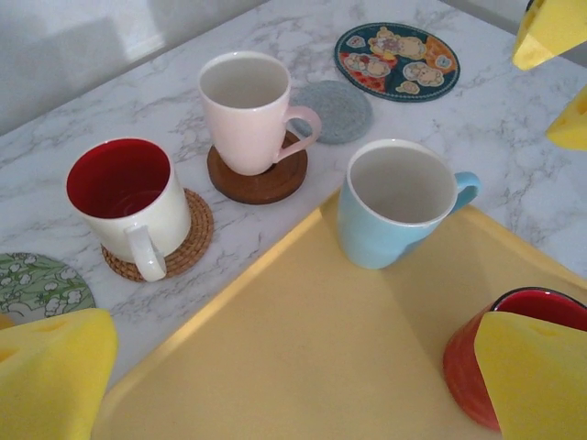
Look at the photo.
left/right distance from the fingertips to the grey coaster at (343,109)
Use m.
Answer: 0.056 meters right, roughly.
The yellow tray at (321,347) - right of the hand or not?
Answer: Yep.
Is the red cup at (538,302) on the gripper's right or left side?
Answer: I'd say right.
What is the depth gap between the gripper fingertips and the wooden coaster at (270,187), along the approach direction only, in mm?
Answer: About 274 millimeters.
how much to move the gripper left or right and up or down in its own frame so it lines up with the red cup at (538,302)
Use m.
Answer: It's 0.171 meters right and 0.103 meters down.
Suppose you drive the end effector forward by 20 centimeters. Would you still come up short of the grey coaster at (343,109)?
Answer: Yep.
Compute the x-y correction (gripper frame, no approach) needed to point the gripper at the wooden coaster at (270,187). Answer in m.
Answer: Shift 0.029 meters left and 0.084 meters down.
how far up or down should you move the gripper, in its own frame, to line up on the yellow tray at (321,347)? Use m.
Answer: The gripper should go 0.169 meters down.
